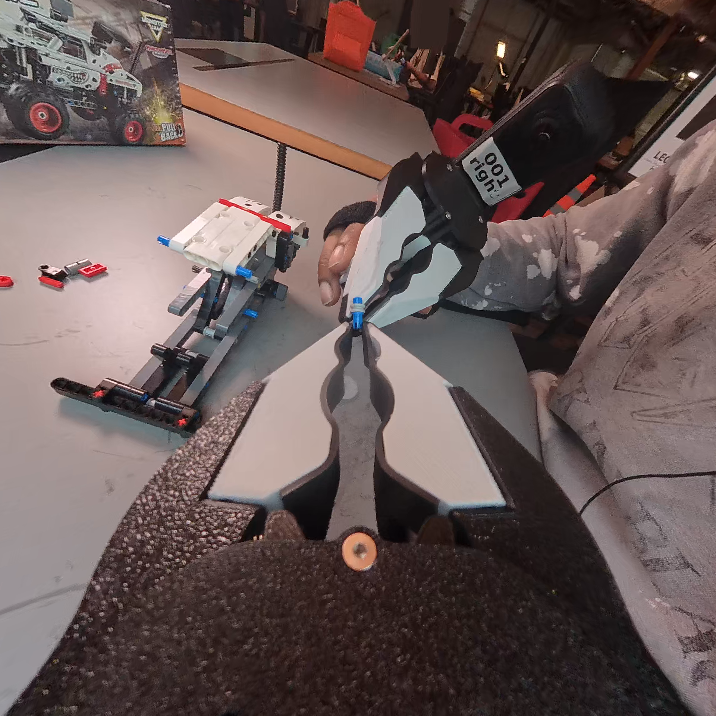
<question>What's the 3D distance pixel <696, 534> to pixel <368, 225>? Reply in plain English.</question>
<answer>Pixel <696, 534> and pixel <368, 225> sit about 0.255 metres from each other.</answer>
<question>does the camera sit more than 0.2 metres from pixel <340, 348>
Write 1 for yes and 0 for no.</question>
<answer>0</answer>
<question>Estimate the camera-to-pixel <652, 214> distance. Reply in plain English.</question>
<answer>The distance between the lens and pixel <652, 214> is 0.280 metres.</answer>
